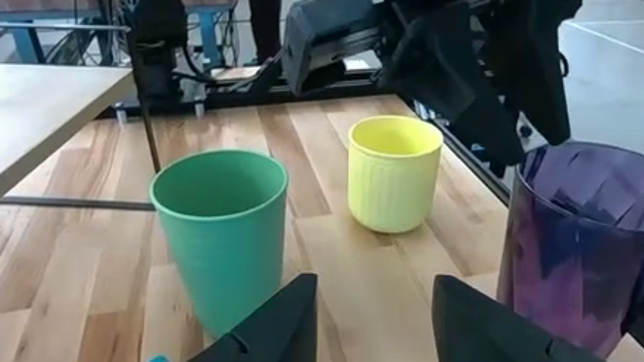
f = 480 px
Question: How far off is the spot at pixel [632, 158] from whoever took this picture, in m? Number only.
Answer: 0.252

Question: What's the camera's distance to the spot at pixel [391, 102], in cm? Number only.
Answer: 74.8

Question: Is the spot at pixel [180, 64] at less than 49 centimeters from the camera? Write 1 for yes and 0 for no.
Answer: 0

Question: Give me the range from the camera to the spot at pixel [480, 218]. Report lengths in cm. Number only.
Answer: 47.2

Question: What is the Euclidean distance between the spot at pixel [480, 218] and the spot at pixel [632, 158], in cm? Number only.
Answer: 22.6

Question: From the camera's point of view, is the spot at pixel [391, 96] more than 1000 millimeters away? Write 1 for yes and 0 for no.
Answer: 0

